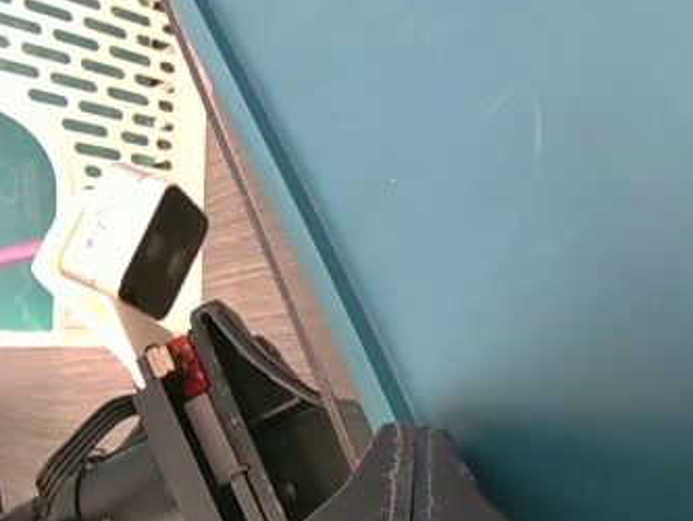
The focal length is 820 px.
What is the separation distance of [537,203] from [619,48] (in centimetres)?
2.7

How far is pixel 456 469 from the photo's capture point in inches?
4.46

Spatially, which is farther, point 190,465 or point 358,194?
point 190,465

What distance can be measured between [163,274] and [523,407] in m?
0.15

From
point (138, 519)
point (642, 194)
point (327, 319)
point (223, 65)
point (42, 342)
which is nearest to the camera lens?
point (642, 194)

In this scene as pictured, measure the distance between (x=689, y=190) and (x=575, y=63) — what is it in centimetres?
3.0

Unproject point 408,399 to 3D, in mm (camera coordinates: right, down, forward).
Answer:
(11, 25, 146)

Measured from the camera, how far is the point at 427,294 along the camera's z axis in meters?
0.15

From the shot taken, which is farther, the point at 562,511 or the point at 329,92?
the point at 329,92

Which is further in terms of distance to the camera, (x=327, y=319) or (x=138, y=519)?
(x=138, y=519)

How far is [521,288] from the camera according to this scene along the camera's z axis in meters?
0.13

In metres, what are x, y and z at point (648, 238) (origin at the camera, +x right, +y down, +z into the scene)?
(0.045, -0.003, 0.119)

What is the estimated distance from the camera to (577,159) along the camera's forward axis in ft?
0.42

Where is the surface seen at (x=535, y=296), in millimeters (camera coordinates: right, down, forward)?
(31, 6, 131)

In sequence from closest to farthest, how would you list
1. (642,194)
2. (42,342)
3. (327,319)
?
1. (642,194)
2. (327,319)
3. (42,342)

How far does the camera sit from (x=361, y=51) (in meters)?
0.17

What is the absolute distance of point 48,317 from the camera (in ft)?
1.74

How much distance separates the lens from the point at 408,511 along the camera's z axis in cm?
9.9

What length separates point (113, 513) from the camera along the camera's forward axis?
23.2cm

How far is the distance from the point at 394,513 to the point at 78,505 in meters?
0.17

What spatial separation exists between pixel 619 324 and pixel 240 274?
378mm

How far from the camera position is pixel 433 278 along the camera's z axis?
14.6 cm

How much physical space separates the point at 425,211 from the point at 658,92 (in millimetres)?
46
